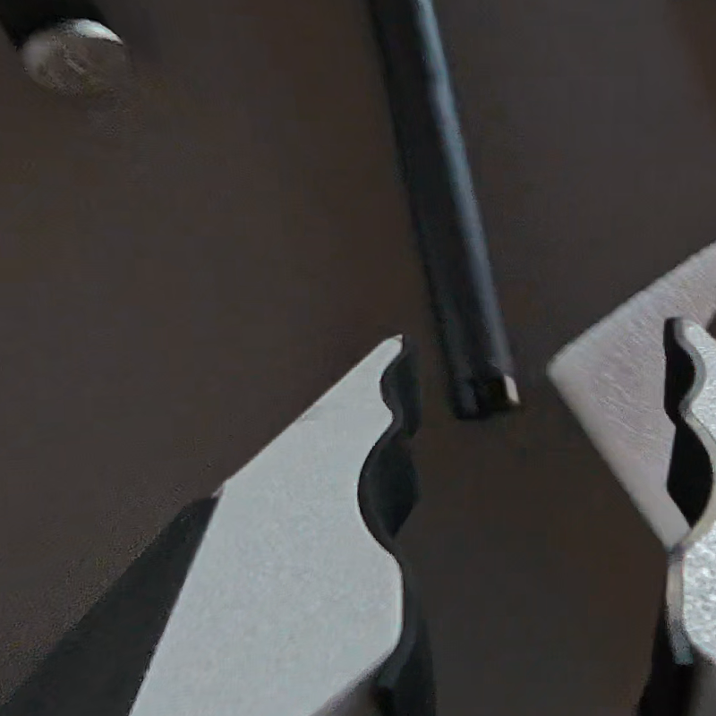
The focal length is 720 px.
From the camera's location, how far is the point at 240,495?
3.89 inches

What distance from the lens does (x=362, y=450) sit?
103 mm

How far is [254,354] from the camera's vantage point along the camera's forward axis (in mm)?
182

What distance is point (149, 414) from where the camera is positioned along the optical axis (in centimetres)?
18.0

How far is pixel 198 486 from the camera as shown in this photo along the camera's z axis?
176mm

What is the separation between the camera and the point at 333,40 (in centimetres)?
19.9
